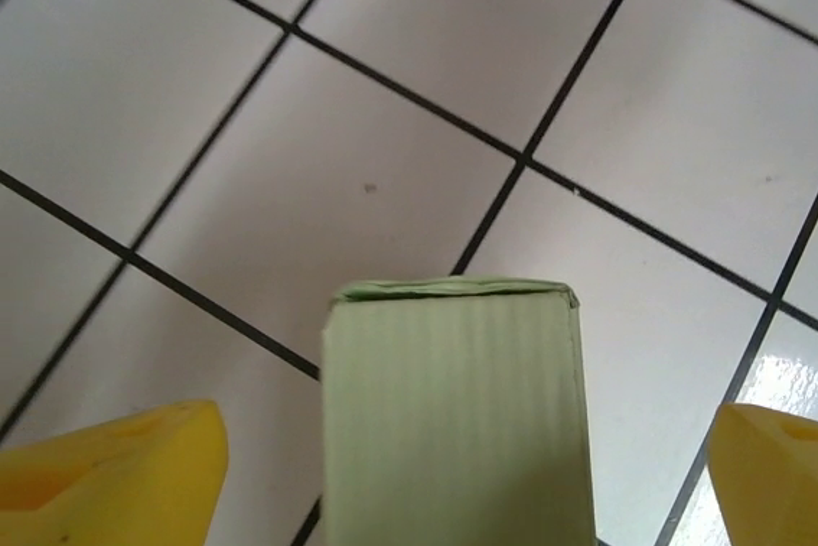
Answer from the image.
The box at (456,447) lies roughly 0.6 cm from the fingertips.
